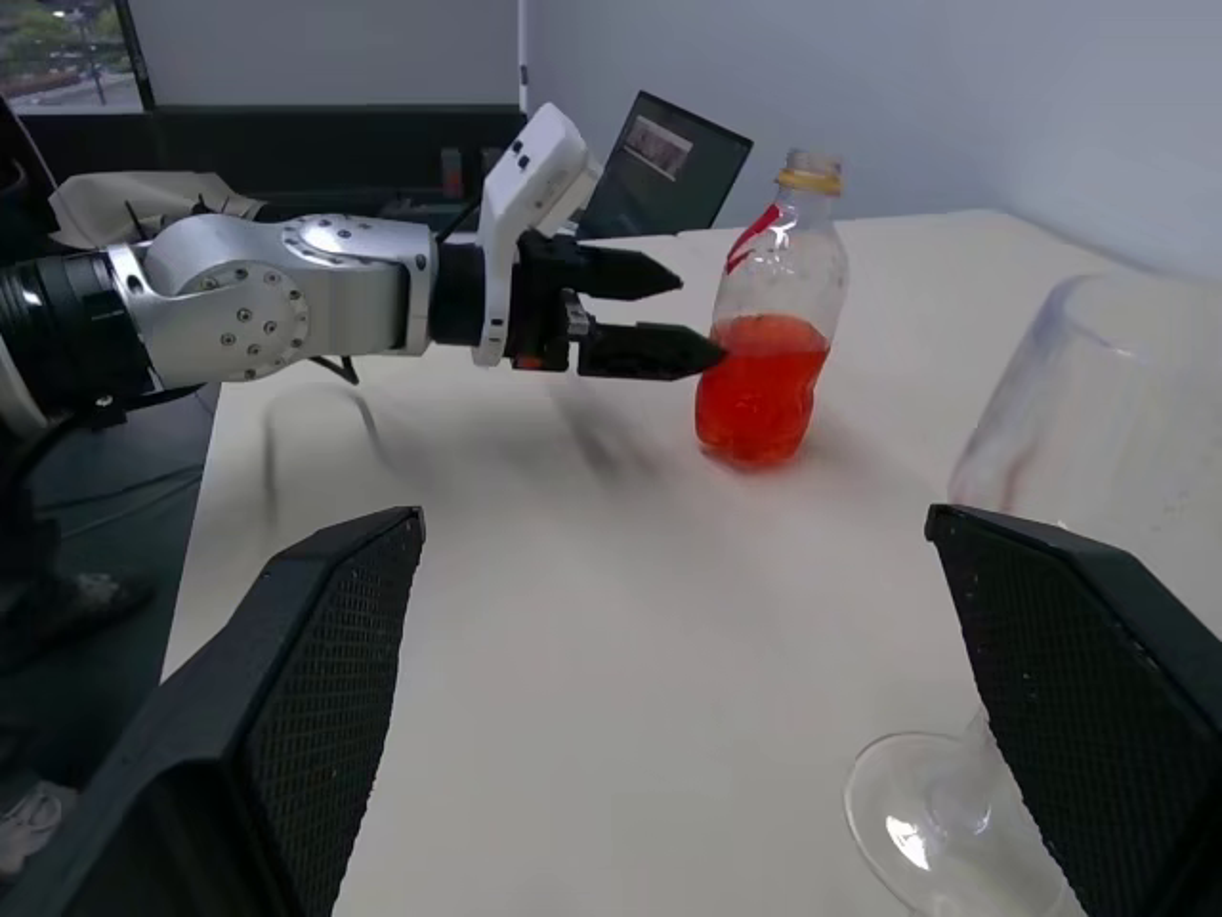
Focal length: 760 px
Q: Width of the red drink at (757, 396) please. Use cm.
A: Approx. 5.7 cm
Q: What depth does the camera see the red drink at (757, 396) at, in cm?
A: Approx. 37.0 cm
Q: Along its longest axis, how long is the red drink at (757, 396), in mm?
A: Approx. 79 mm
